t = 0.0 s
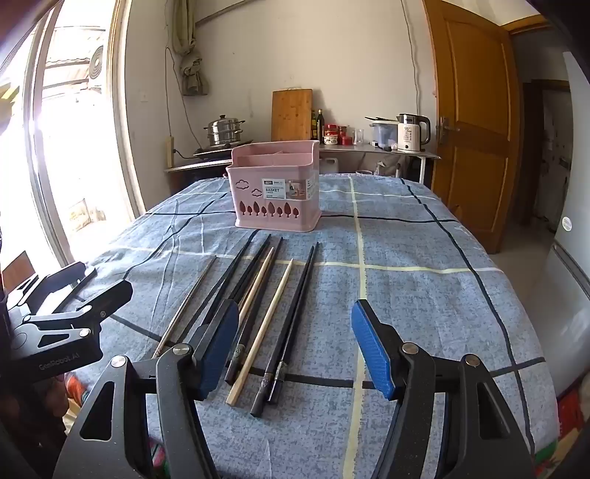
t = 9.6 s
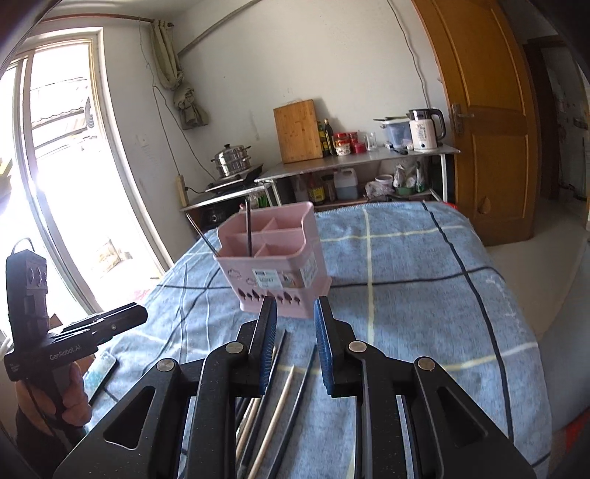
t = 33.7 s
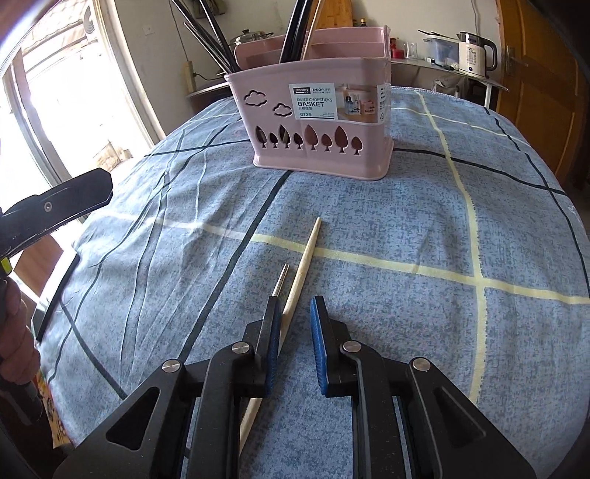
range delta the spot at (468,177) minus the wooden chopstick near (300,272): 2.7 cm.
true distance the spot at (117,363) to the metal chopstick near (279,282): 14.7 cm.
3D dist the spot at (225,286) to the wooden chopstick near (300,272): 5.2 cm.
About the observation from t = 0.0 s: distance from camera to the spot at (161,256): 33.0 cm.
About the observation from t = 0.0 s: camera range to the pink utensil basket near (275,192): 35.5 cm.
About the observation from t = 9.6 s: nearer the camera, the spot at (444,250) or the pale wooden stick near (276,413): The pale wooden stick near (276,413).
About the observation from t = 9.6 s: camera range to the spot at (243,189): 133.7 cm.
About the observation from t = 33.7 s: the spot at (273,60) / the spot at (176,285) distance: 22.8 cm.
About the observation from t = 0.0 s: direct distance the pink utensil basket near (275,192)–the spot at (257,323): 21.6 cm.
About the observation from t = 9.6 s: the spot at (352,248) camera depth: 44.7 cm.
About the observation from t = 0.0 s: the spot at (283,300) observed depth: 24.0 cm.
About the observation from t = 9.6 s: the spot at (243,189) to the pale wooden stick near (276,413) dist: 128.7 cm.
